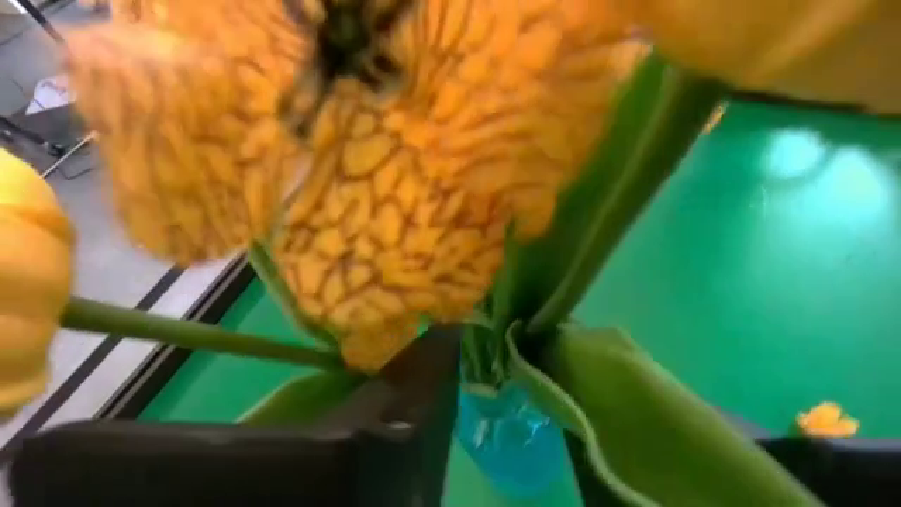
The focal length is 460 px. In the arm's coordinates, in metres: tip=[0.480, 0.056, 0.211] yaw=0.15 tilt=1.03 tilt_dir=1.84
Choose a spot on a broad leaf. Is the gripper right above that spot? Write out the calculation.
Broad leaf: at (634, 414)
Going straight down, the gripper lands at: (496, 337)
Offset right in the image ~ 0.022 m
Offset up in the image ~ -0.031 m
Image right, in the arm's axes = (cos(yaw), sin(yaw)) = (cos(0.15), sin(0.15)) = (0.989, 0.149)
Image up, in the arm's axes = (-sin(yaw), cos(yaw)) = (-0.149, 0.989)
Move = offset right * image right + offset up * image up = 0.022 * (0.989, 0.149) + (-0.031) * (-0.149, 0.989) = (0.026, -0.027) m
Goal = tip + move = (0.480, 0.056) + (0.026, -0.027) = (0.506, 0.029) m
Length of the move = sqrt(0.026**2 + (-0.027)**2) = 0.037 m
Lined up (within 0.02 m)? 0.037 >= 0.02, so no
